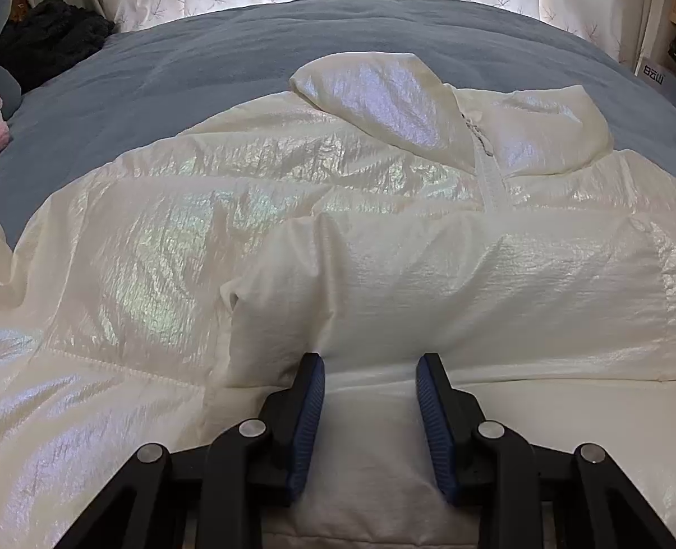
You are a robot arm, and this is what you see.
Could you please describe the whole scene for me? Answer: A shiny, pale jacket is spread out on a bed with a grey-blue cover. Two dark gripper jaws reach in from the bottom of the view, just above the fabric. Some dark fabric and other items are partly visible around the edges of the bed.
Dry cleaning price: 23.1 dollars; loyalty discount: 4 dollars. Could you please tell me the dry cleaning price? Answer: The dry cleaning price is 23.1 dollars.
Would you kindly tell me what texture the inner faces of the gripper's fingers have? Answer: Finely ridged or textured
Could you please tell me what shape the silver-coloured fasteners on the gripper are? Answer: The fasteners on the gripper are round.
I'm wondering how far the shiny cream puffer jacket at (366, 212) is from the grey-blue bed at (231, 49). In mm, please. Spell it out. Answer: Four hundred twenty millimetres
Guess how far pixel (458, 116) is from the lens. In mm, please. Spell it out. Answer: One hundred seventy-three millimetres
